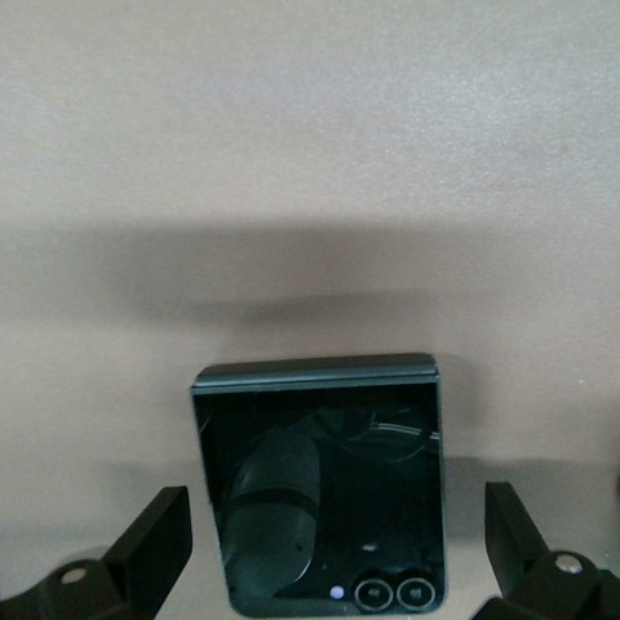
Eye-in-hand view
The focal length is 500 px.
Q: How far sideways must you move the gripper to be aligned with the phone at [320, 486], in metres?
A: It comes to 0.004 m left.
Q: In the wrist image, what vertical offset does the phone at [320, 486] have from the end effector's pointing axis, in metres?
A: Offset is 0.012 m up.
